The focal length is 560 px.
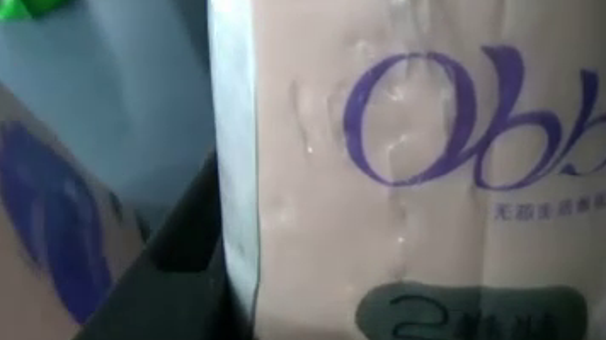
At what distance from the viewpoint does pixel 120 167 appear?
0.36 meters

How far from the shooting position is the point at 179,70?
1.325ft

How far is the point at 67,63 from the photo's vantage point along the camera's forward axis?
1.389 feet

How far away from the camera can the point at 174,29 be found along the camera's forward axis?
1.417 ft

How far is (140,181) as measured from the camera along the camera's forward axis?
1.143 feet

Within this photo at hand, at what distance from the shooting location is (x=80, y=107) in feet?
1.29

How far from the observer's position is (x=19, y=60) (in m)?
0.43

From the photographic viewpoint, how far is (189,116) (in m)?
0.38

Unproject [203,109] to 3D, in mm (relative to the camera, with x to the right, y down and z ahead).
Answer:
(-63, -40, 376)

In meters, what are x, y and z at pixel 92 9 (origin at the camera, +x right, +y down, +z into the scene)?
(-0.162, -0.127, 0.461)

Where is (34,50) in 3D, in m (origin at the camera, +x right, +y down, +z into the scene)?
(-0.192, -0.088, 0.437)

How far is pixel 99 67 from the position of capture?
418 mm
